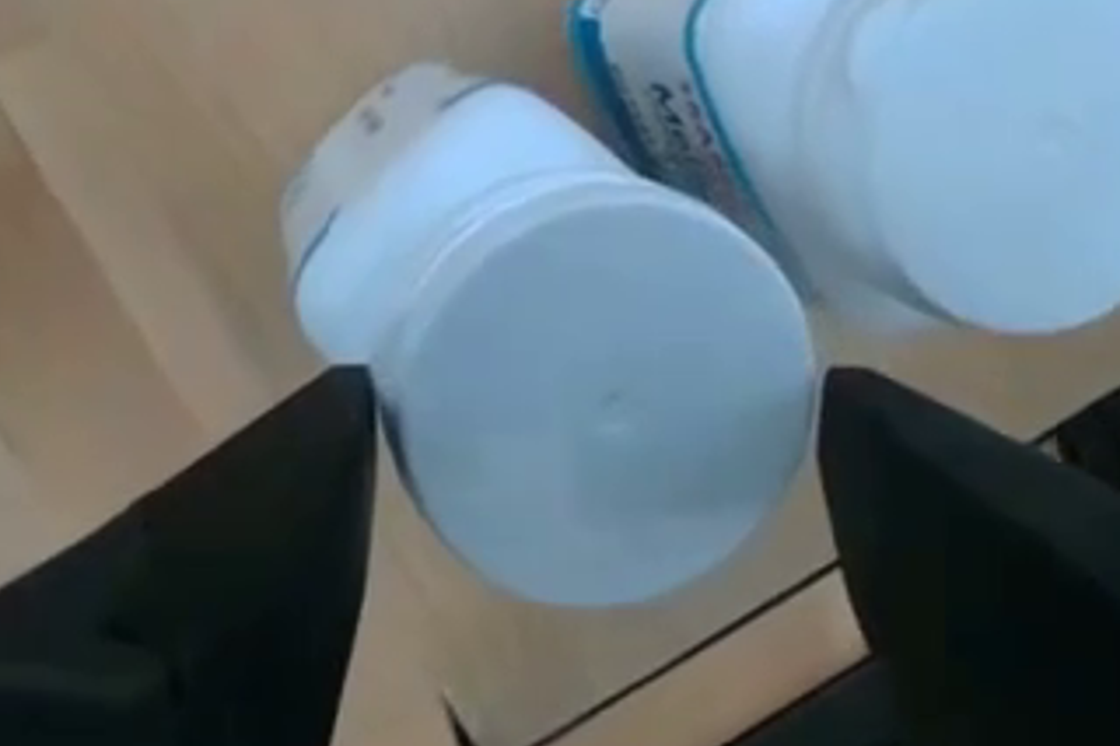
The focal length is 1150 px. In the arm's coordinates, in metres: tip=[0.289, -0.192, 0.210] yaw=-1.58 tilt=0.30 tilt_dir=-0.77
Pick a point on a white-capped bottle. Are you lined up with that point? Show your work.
White-capped bottle: pixel (911, 78)
Spot straight below the gripper: (602, 425)
Error right in the image ~ 0.027 m
Error up in the image ~ 0.033 m
Image right, in the arm's axes = (cos(yaw), sin(yaw)) = (cos(-1.58), sin(-1.58)) = (-0.009, -1.000)
Image up, in the arm's axes = (-sin(yaw), cos(yaw)) = (1.000, -0.009)
Move = error right * image right + error up * image up = 0.027 * (-0.009, -1.000) + 0.033 * (1.000, -0.009) = (0.033, -0.027) m
Goal = tip + move = (0.289, -0.192) + (0.033, -0.027) = (0.322, -0.219) m
Length of the move = sqrt(0.033**2 + (-0.027)**2) = 0.043 m
Lined up (within 0.02 m)? 0.043 >= 0.02, so no
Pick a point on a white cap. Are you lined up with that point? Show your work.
White cap: pixel (1013, 131)
Spot straight below the gripper: (602, 425)
Error right in the image ~ 0.038 m
Error up in the image ~ 0.028 m
Image right, in the arm's axes = (cos(yaw), sin(yaw)) = (cos(-1.58), sin(-1.58)) = (-0.009, -1.000)
Image up, in the arm's axes = (-sin(yaw), cos(yaw)) = (1.000, -0.009)
Move = error right * image right + error up * image up = 0.038 * (-0.009, -1.000) + 0.028 * (1.000, -0.009) = (0.028, -0.038) m
Goal = tip + move = (0.289, -0.192) + (0.028, -0.038) = (0.317, -0.230) m
Length of the move = sqrt(0.028**2 + (-0.038)**2) = 0.047 m
Lined up (within 0.02 m)? 0.047 >= 0.02, so no
